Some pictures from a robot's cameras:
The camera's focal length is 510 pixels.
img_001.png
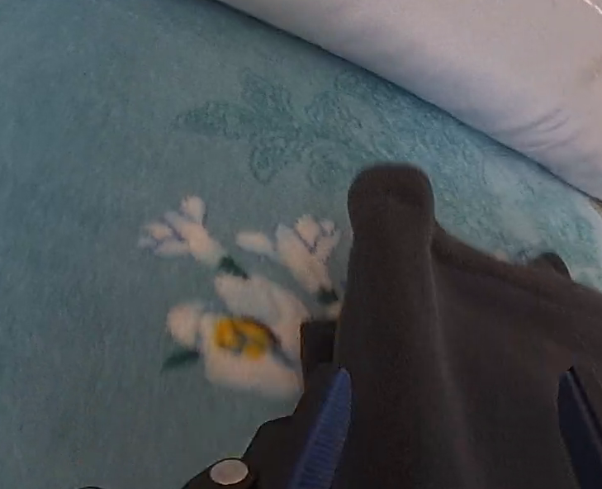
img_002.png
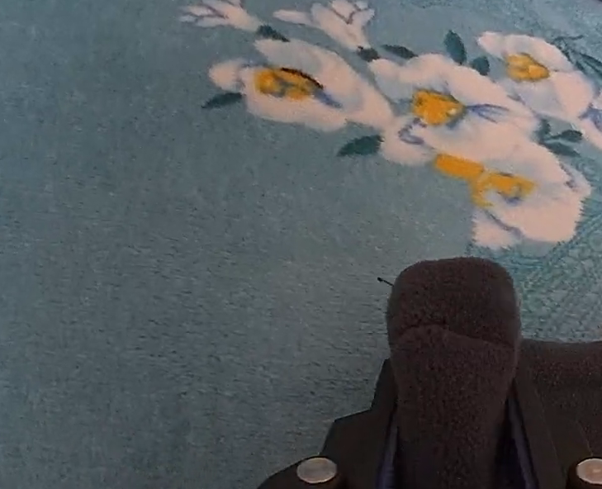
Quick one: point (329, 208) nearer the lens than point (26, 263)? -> No
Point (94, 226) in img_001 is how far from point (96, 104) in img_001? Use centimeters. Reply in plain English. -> Straight-line distance, point (96, 104) in img_001 to point (94, 226) in img_001: 6 centimeters.
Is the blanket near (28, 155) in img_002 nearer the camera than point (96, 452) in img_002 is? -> No
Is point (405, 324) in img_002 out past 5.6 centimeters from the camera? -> Yes
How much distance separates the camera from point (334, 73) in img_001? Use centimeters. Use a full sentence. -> The distance between the lens and point (334, 73) in img_001 is 29 centimeters.
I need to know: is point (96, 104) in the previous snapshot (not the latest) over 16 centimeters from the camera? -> Yes
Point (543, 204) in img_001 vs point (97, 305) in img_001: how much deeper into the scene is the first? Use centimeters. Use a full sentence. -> The depth of point (543, 204) in img_001 minus the depth of point (97, 305) in img_001 comes out to 16 centimeters.
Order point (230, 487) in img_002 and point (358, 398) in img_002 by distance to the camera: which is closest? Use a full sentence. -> Depth-wise, of point (230, 487) in img_002 and point (358, 398) in img_002, the nearer is point (230, 487) in img_002.
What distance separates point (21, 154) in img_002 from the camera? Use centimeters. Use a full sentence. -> The depth of point (21, 154) in img_002 is 15 centimeters.
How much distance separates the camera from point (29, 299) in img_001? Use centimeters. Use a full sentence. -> The estimated depth of point (29, 299) in img_001 from the camera is 16 centimeters.
